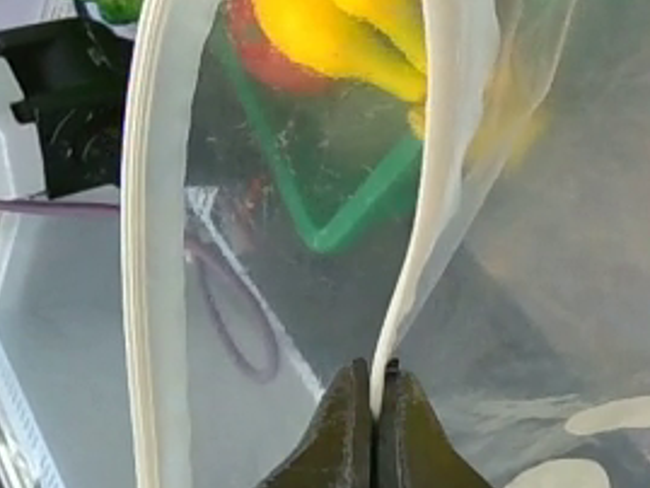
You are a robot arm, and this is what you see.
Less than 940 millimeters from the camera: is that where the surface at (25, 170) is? Yes
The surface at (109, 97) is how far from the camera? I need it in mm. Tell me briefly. Looking through the camera, the surface at (109, 97) is about 478 millimeters away.
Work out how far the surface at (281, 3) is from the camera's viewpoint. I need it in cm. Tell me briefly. The distance from the camera to the surface at (281, 3) is 37.1 centimeters.
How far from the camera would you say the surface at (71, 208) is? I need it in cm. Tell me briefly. The depth of the surface at (71, 208) is 79.6 centimeters.
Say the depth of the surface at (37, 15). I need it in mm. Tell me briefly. The estimated depth of the surface at (37, 15) from the camera is 823 millimeters.
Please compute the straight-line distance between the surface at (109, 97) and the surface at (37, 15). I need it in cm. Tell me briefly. The distance separating the surface at (109, 97) and the surface at (37, 15) is roughly 39.1 centimeters.
